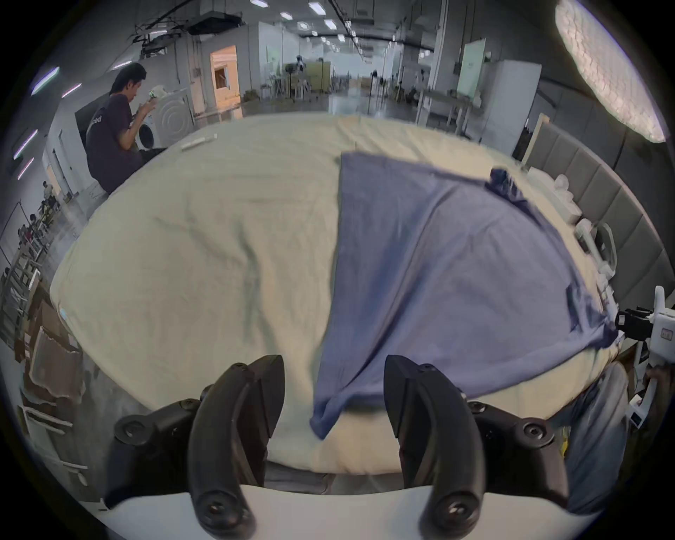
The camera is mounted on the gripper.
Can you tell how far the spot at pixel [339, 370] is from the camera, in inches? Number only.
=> 6.3
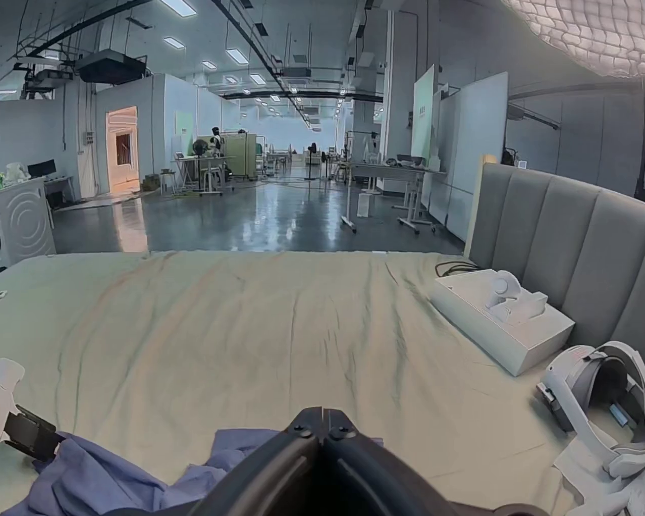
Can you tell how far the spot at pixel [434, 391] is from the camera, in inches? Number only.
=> 15.3
